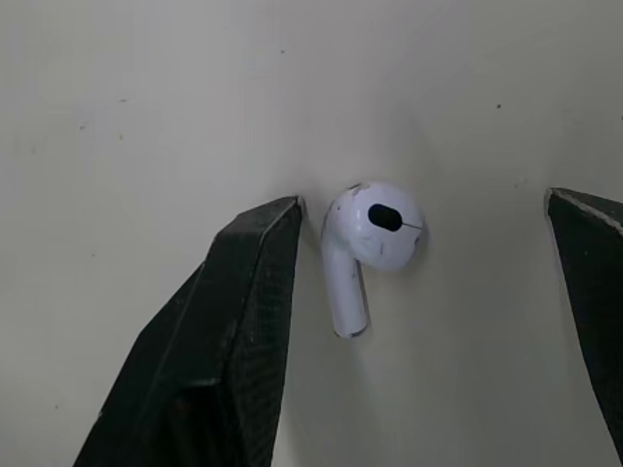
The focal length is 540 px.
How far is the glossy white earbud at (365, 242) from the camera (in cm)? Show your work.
Real size: about 2.6 cm
Endpoints: (331, 311), (393, 186)
Apparent size = sqrt((393 - 331)^2 + (311 - 186)^2) = 140 px
Distance = focal length * real size / apparent size = 540 * 2.6 / 140 = 10.0 cm
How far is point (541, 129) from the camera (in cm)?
10.1
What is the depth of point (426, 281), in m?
0.103
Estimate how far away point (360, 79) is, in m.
0.099
